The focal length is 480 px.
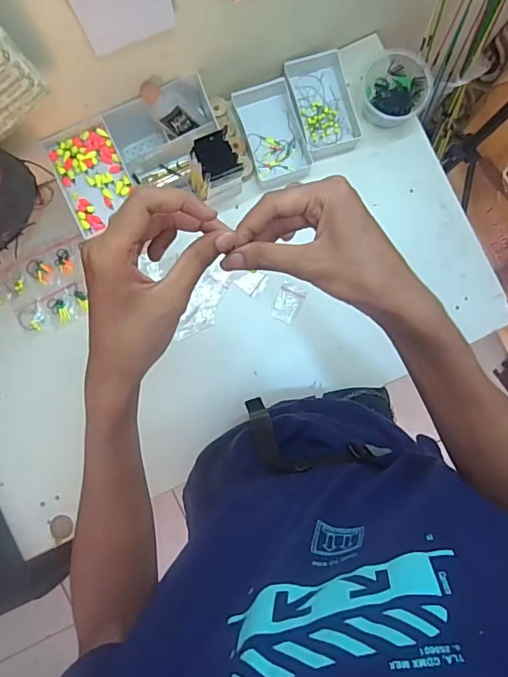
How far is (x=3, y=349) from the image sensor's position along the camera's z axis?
71.5 centimetres

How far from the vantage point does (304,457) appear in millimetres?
481

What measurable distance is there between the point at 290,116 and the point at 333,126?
0.067 meters

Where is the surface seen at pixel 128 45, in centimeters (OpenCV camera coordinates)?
(-13.8, -32.3, 53.2)

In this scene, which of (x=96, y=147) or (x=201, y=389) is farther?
(x=201, y=389)

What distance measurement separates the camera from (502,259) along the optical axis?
130.5 centimetres

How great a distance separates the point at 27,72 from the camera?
0.447 m

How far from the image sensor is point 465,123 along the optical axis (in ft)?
3.799

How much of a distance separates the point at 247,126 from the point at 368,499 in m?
0.577

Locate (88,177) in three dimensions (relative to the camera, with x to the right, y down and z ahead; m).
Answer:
(-0.222, -0.216, 0.646)

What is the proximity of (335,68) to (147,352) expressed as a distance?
617 mm

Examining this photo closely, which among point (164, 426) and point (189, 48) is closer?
point (189, 48)

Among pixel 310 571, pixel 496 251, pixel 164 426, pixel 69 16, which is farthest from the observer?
pixel 496 251

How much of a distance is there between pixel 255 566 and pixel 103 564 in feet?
0.376

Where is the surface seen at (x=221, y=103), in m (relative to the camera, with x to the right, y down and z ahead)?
(-0.049, -0.352, 0.721)

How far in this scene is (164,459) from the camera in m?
0.705

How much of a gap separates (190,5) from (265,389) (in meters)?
0.491

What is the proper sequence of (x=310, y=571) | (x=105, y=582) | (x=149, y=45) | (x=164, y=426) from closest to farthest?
(x=310, y=571)
(x=105, y=582)
(x=149, y=45)
(x=164, y=426)

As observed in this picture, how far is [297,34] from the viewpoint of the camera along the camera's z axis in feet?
2.212

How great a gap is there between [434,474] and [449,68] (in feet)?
2.033

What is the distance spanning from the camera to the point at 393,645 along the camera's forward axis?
221mm

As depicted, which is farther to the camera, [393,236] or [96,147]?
[393,236]

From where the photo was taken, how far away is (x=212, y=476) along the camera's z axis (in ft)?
1.707
